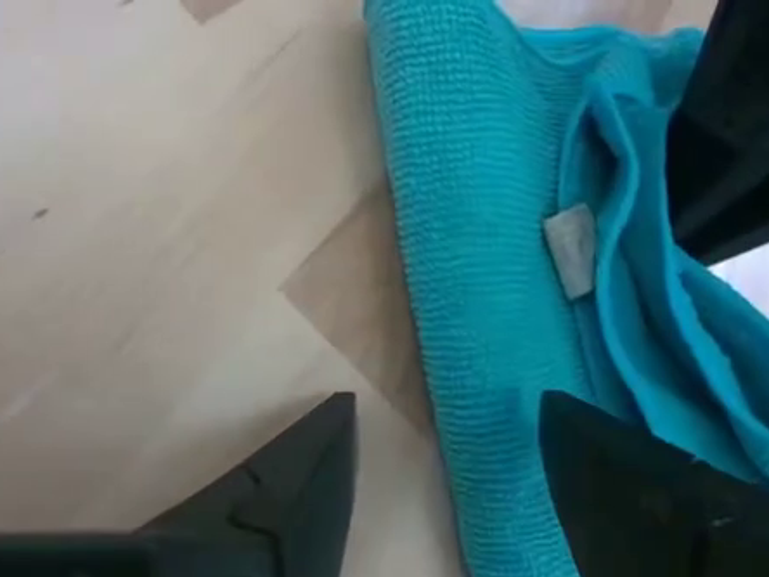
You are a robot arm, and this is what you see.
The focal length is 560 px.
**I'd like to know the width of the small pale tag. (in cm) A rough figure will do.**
1 cm.

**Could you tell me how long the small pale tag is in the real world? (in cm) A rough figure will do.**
2 cm.

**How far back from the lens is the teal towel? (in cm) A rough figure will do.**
12 cm.

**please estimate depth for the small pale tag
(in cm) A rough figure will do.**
13 cm.

